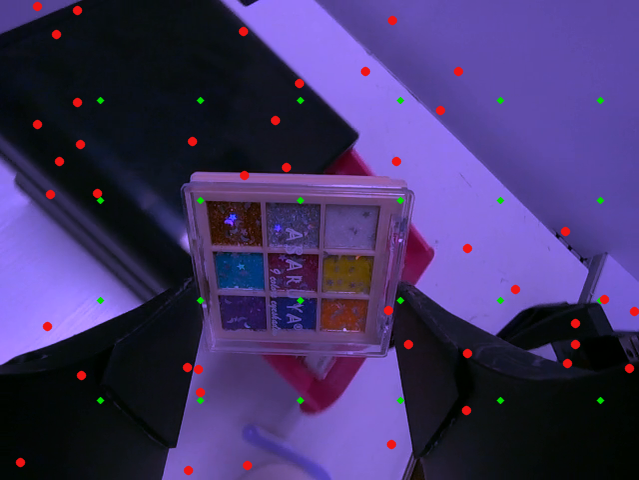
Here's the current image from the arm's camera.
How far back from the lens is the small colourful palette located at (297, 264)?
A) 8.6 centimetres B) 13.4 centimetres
B) 13.4 centimetres
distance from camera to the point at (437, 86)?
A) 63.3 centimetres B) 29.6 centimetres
A) 63.3 centimetres
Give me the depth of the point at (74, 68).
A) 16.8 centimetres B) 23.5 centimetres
B) 23.5 centimetres
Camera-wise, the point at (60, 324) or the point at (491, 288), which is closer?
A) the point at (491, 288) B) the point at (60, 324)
B) the point at (60, 324)
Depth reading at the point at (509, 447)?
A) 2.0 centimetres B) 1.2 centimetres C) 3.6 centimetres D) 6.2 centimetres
D) 6.2 centimetres
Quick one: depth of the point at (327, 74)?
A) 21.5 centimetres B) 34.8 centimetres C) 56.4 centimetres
C) 56.4 centimetres
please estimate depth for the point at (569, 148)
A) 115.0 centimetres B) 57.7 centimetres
B) 57.7 centimetres
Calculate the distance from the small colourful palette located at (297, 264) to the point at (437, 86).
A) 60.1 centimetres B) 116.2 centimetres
A) 60.1 centimetres
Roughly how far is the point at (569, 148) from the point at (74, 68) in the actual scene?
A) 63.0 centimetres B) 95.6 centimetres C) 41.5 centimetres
A) 63.0 centimetres
